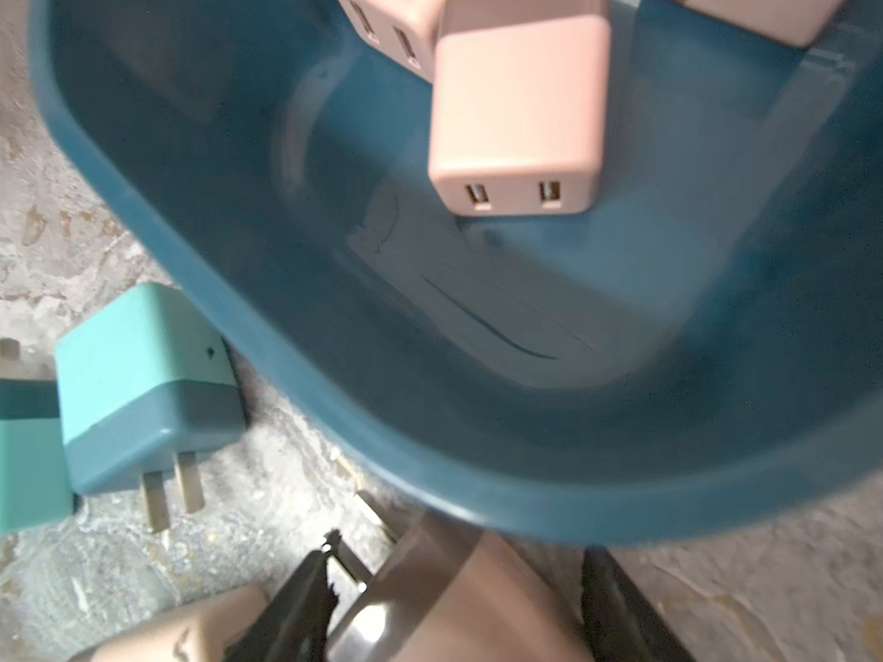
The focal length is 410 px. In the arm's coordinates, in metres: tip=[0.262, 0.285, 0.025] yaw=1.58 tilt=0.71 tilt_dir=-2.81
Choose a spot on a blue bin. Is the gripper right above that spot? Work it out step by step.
Blue bin: pixel (639, 370)
Going straight down, the gripper lands at: (467, 576)
Error right in the image ~ 0.041 m
Error up in the image ~ 0.045 m
Image right, in the arm's axes = (cos(yaw), sin(yaw)) = (cos(1.58), sin(1.58)) = (-0.009, 1.000)
Image up, in the arm's axes = (-sin(yaw), cos(yaw)) = (-1.000, -0.009)
Move = error right * image right + error up * image up = 0.041 * (-0.009, 1.000) + 0.045 * (-1.000, -0.009) = (-0.045, 0.041) m
Goal = tip + move = (0.262, 0.285) + (-0.045, 0.041) = (0.217, 0.326) m
Length of the move = sqrt((-0.045)**2 + 0.041**2) = 0.061 m
Lined up (within 0.02 m)? 0.061 >= 0.02, so no
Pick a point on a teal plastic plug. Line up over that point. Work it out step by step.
Teal plastic plug: pixel (151, 408)
Going straight down, the gripper lands at: (467, 576)
Error right in the image ~ -0.081 m
Error up in the image ~ 0.035 m
Image right, in the arm's axes = (cos(yaw), sin(yaw)) = (cos(1.58), sin(1.58)) = (-0.009, 1.000)
Image up, in the arm's axes = (-sin(yaw), cos(yaw)) = (-1.000, -0.009)
Move = error right * image right + error up * image up = -0.081 * (-0.009, 1.000) + 0.035 * (-1.000, -0.009) = (-0.034, -0.081) m
Goal = tip + move = (0.262, 0.285) + (-0.034, -0.081) = (0.228, 0.204) m
Length of the move = sqrt((-0.034)**2 + (-0.081)**2) = 0.088 m
Already lined up (within 0.02 m)? 0.088 >= 0.02, so no
